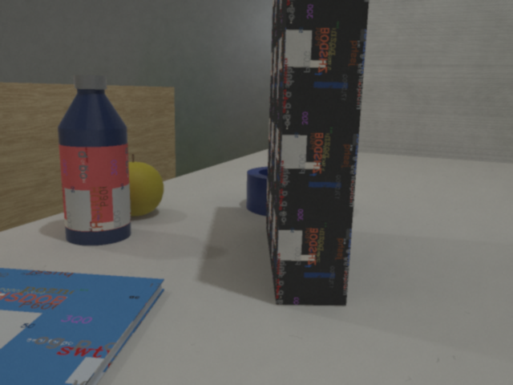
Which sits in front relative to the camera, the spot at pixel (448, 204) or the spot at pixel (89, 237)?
the spot at pixel (89, 237)
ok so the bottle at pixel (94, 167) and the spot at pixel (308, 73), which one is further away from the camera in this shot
the bottle at pixel (94, 167)
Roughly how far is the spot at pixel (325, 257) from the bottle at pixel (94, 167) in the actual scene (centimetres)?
24.1 centimetres
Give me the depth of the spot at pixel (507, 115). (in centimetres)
103.9 centimetres
